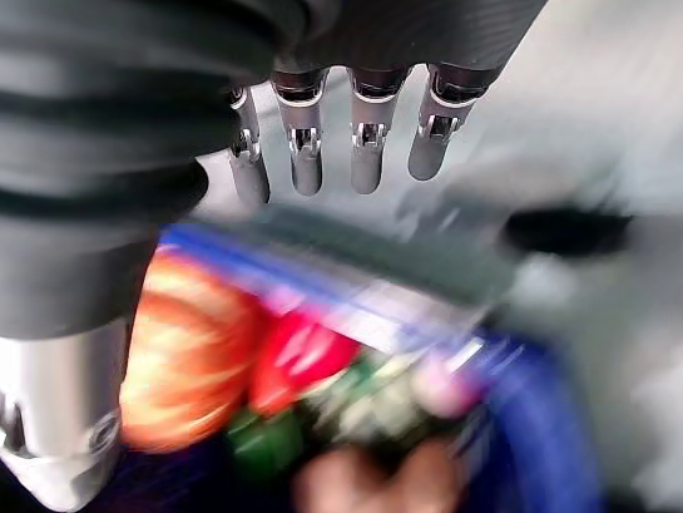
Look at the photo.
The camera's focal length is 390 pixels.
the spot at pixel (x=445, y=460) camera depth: 37.8 cm
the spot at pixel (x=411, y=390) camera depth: 39.1 cm
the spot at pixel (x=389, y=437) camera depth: 39.7 cm
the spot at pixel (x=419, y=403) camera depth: 39.1 cm
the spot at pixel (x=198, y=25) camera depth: 4.5 cm
